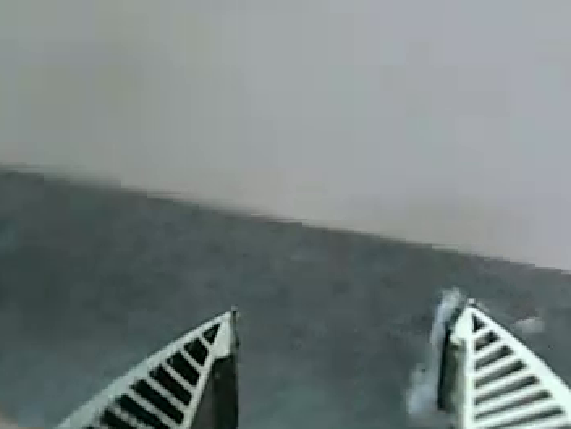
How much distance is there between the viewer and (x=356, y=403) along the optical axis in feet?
1.281

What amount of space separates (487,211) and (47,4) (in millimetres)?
285

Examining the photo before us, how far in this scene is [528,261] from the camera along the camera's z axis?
47.6cm

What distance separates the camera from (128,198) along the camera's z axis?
469mm

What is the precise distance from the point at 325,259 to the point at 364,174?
0.190ft

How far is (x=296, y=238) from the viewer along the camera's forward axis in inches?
18.06

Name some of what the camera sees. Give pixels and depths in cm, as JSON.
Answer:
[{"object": "pale wall", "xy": [245, 75], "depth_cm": 41.5}]

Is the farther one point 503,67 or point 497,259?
point 497,259

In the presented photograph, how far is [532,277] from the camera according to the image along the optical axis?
17.84 inches

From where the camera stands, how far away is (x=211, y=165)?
0.469 metres

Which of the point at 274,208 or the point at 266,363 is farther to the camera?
the point at 274,208

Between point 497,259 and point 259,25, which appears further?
point 497,259

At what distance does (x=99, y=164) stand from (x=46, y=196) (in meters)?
0.043

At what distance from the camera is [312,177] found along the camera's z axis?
1.503 ft

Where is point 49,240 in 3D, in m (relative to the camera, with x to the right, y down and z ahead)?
(-0.144, 0.016, 0.444)

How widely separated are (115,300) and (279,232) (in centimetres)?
10.9

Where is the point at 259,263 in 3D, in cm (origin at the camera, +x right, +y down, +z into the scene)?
(-1.6, 3.0, 44.5)

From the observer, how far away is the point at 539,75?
0.377 m
